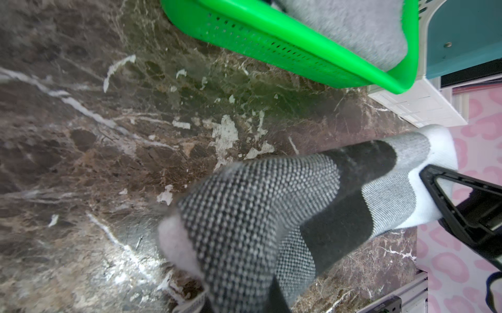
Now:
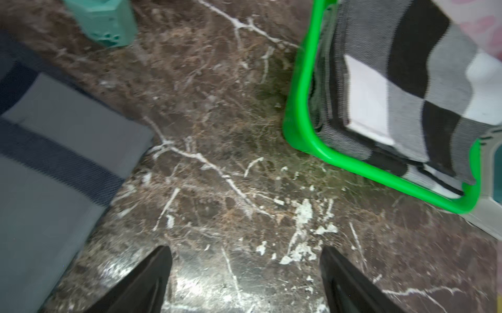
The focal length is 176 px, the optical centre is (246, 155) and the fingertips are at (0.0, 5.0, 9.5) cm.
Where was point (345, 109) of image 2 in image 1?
out of view
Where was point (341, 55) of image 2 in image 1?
out of view
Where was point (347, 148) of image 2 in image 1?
out of view
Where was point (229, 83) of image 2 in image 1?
out of view
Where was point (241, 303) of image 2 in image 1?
[148, 276]
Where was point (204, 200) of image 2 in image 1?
[16, 143]
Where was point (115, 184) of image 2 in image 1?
out of view
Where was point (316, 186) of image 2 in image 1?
[238, 96]
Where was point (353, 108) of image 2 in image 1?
out of view
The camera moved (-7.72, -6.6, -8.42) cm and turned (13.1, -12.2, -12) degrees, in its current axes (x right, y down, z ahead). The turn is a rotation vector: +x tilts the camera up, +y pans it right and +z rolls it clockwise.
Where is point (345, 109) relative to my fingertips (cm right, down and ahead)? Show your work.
Match in image 1: out of view, so can't triangulate
Estimated depth ≈ 20.9 cm
Right of the camera ≈ 11.9 cm
Down from the camera ≈ -5.2 cm
From the fingertips = (right, down, depth) - fingertips = (11.9, -5.2, 20.9) - (0.0, 5.0, 9.5) = (11.9, -10.2, 11.4) cm
If I closed now, would that point be between the fingertips? no
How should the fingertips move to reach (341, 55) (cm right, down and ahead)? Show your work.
Match in image 1: out of view, so can't triangulate
Estimated depth ≈ 22.3 cm
Right of the camera ≈ 12.1 cm
Down from the camera ≈ -12.0 cm
From the fingertips = (right, down, depth) - fingertips = (12.1, -12.0, 22.3) - (0.0, 5.0, 9.5) = (12.1, -17.0, 12.8) cm
If I closed now, would that point be between the fingertips? no
